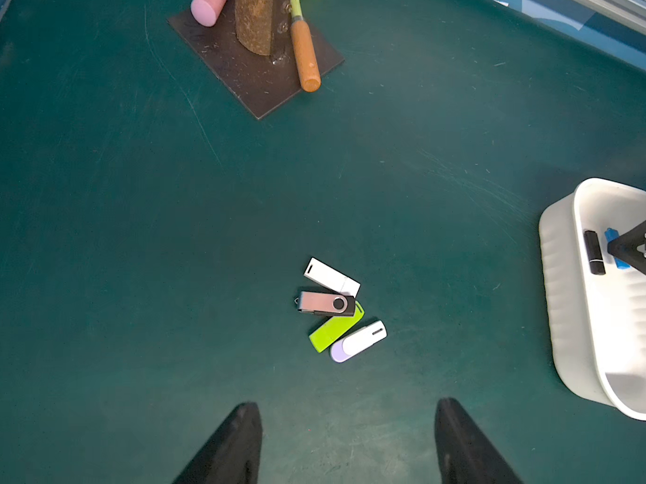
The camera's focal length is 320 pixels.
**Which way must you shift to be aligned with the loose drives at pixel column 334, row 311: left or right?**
Left.

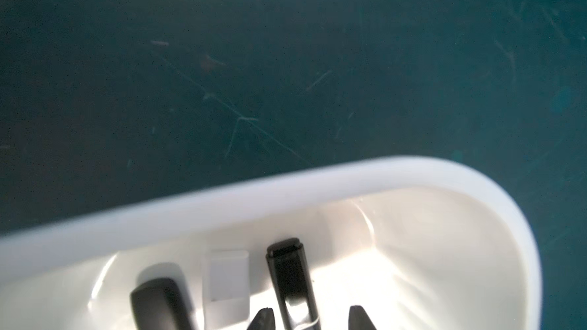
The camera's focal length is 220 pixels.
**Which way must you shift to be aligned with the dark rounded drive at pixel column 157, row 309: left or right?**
Left.

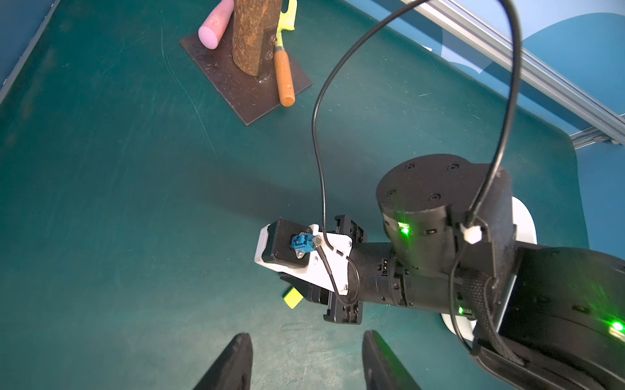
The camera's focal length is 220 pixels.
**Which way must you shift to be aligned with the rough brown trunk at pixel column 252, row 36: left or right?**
Left.

